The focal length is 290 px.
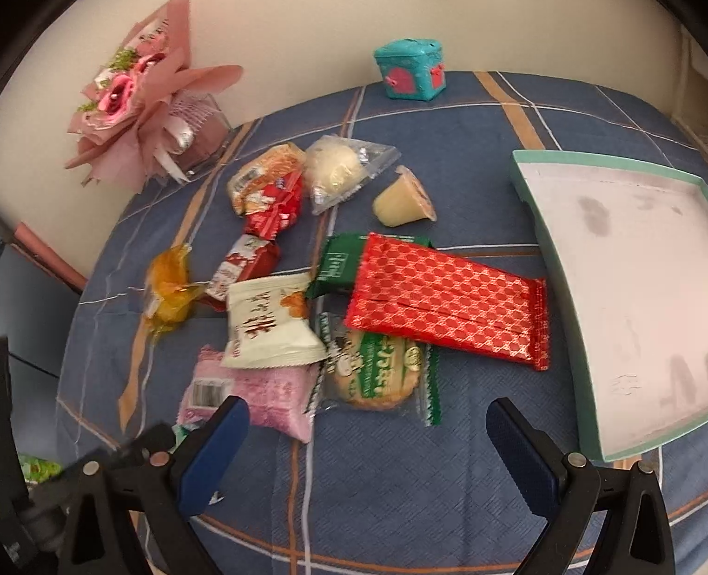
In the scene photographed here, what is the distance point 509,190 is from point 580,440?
0.194 meters

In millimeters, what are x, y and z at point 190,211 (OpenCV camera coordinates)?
(-235, -115, 354)

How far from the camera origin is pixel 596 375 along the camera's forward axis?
11.8 cm

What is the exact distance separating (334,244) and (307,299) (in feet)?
0.140

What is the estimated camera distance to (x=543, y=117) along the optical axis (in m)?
0.242

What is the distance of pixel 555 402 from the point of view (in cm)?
12.3

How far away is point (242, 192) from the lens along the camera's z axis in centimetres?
27.5

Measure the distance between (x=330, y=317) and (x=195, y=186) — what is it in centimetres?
38.2

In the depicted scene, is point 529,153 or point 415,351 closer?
point 415,351

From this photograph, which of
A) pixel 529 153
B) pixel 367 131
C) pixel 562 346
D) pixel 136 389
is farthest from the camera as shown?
pixel 367 131

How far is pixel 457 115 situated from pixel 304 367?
1.032 feet

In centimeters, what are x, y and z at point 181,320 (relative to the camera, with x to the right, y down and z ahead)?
(-16.5, 2.8, 23.7)

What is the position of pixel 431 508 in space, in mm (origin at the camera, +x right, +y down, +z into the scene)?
(41, 118, 115)

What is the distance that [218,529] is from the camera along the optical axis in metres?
0.135

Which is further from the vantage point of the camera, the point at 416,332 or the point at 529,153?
the point at 529,153

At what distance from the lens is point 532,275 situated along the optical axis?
165mm

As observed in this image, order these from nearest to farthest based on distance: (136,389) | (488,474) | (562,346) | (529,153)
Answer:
1. (488,474)
2. (562,346)
3. (529,153)
4. (136,389)

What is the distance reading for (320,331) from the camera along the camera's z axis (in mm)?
176

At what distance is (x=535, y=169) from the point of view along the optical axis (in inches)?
7.67

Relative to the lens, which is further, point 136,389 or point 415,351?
point 136,389

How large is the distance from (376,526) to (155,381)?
0.237 meters

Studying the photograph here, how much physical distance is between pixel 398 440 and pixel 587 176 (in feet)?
0.883

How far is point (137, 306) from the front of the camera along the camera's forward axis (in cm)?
29.0
